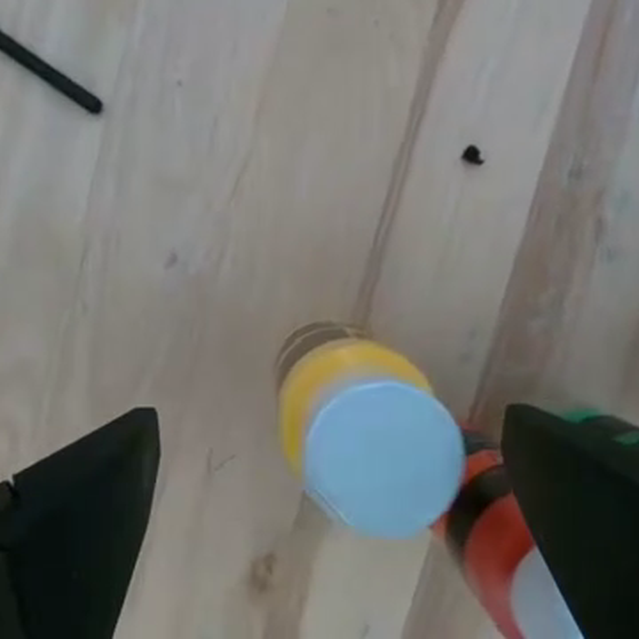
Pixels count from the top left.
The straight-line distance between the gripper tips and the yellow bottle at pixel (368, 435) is 18 millimeters.
